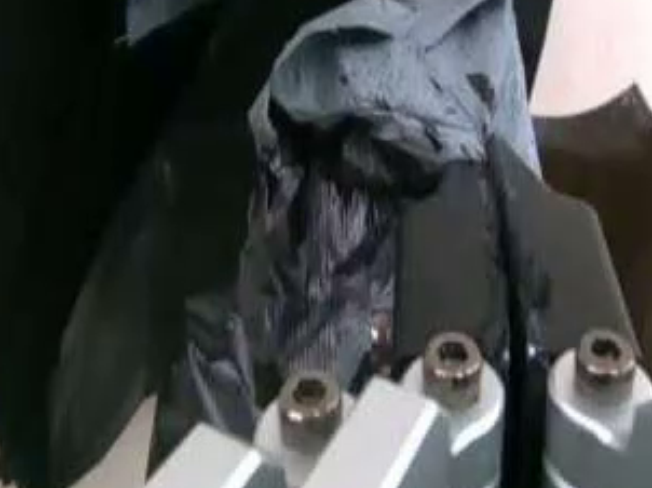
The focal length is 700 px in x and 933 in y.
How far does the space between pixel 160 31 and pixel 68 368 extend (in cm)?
13.9

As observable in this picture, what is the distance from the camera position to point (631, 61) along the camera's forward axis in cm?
51.7

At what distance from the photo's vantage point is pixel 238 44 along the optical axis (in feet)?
1.19

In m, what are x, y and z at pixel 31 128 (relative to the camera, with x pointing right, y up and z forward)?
(-0.126, 0.038, 0.322)

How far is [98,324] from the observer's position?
0.38 m

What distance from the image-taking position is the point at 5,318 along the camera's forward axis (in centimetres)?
35.8

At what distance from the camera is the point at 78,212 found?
0.34 meters

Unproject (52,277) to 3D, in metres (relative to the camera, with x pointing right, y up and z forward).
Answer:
(-0.127, -0.011, 0.353)

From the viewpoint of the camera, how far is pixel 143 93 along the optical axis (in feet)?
1.11

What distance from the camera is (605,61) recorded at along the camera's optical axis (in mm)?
508

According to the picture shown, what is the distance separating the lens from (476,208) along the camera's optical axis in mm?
113

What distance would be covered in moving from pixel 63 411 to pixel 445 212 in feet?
1.03

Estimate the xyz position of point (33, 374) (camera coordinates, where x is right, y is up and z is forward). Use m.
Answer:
(-0.142, -0.048, 0.371)

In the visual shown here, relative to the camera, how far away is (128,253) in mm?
374
